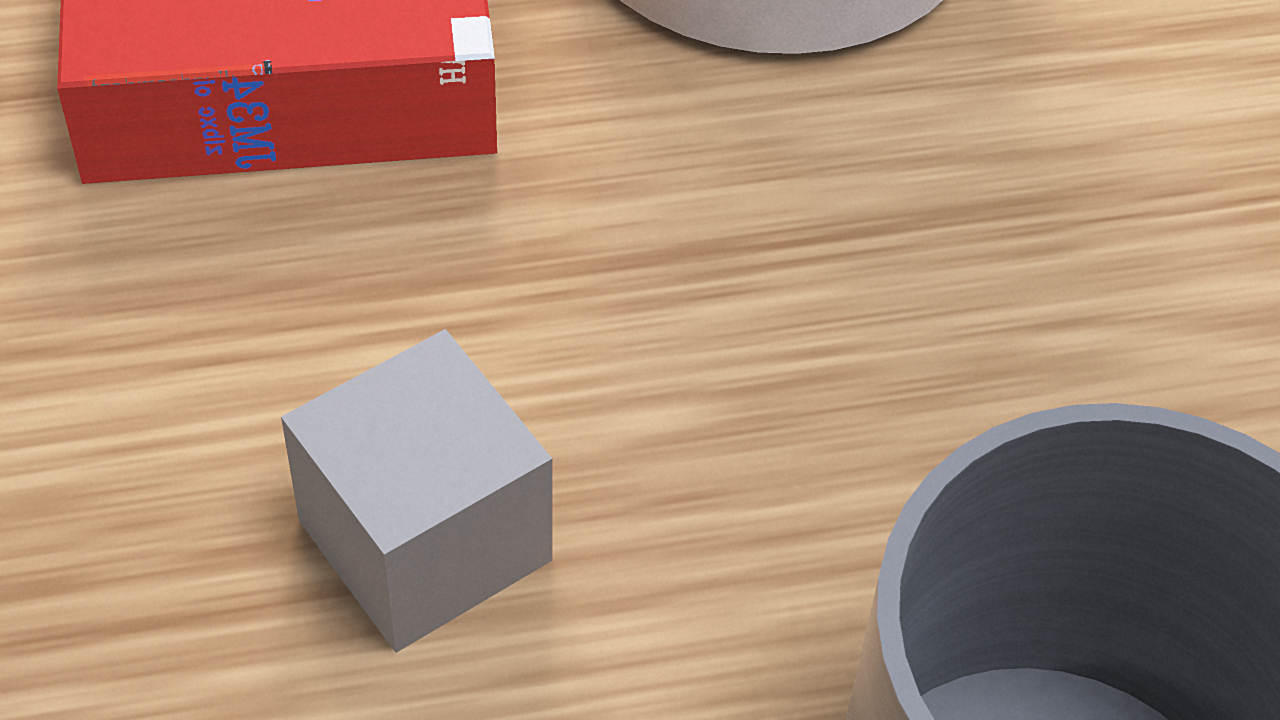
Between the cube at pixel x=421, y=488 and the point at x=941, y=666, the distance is 0.092 meters.
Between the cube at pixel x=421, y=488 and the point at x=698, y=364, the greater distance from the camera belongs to the point at x=698, y=364.
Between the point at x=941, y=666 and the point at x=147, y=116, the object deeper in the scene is the point at x=147, y=116.
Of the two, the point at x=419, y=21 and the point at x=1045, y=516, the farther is the point at x=419, y=21.
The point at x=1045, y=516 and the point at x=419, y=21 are 0.166 meters apart.
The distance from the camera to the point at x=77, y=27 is 0.426 meters.
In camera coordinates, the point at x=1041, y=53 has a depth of 0.471 meters.
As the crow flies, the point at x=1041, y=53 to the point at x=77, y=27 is 0.199 meters.
